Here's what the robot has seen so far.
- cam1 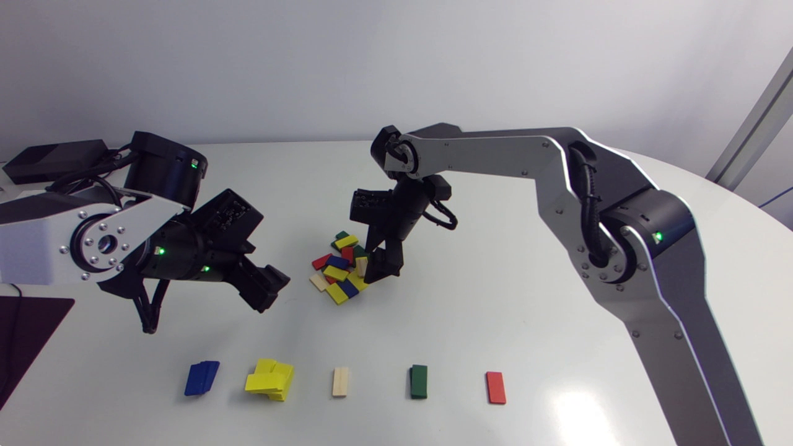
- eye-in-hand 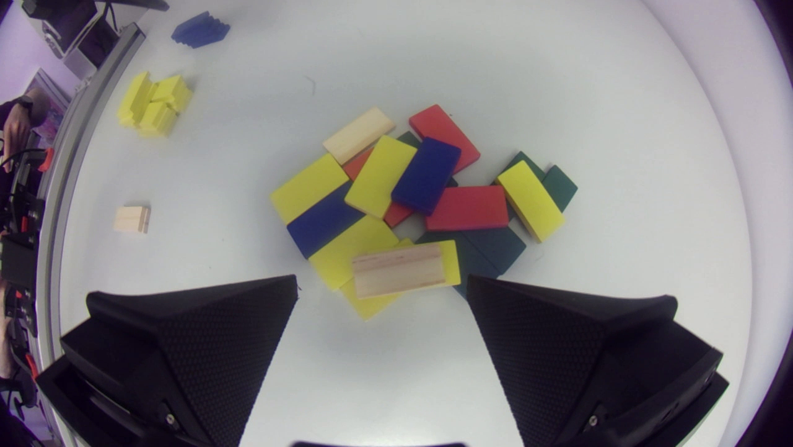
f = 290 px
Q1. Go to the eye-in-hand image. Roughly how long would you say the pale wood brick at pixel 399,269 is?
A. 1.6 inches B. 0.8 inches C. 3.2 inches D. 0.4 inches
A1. A

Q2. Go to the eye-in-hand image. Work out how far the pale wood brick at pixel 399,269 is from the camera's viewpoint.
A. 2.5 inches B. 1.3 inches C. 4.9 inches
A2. C

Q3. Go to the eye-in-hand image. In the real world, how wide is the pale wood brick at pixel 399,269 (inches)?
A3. 0.8 inches

